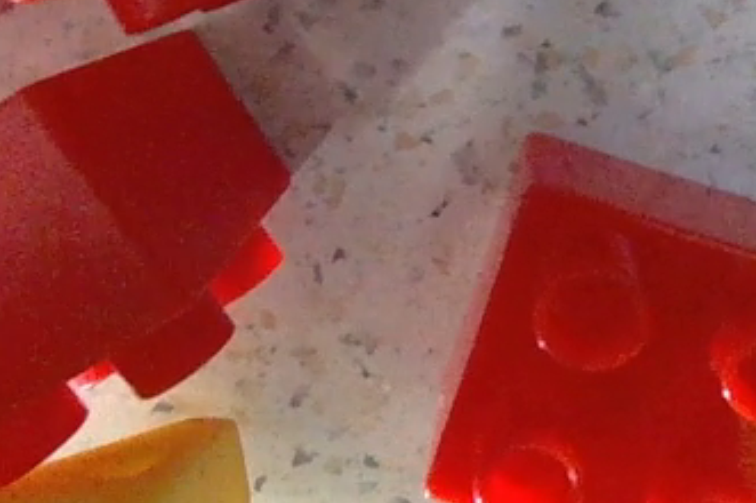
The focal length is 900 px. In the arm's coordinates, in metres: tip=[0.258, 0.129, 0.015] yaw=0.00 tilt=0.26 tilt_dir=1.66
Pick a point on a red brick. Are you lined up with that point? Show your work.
Red brick: pixel (652, 353)
Spot straight below the gripper: (507, 465)
Error right in the image ≈ 0.013 m
Error up in the image ≈ 0.018 m
Image right, in the arm's axes = (cos(yaw), sin(yaw)) = (cos(0.00), sin(0.00)) = (1.000, 0.000)
Image up, in the arm's axes = (-sin(yaw), cos(yaw)) = (0.000, 1.000)
Move = error right × image right + error up × image up = 0.013 × (1.000, 0.000) + 0.018 × (0.000, 1.000) = (0.013, 0.018) m
New position = tip + move = (0.258, 0.129) + (0.013, 0.018) = (0.271, 0.147) m
Length of the move = √(0.013² + 0.018²) = 0.022 m
Lined up (within 0.02 m)? 0.022 ≥ 0.02, so no
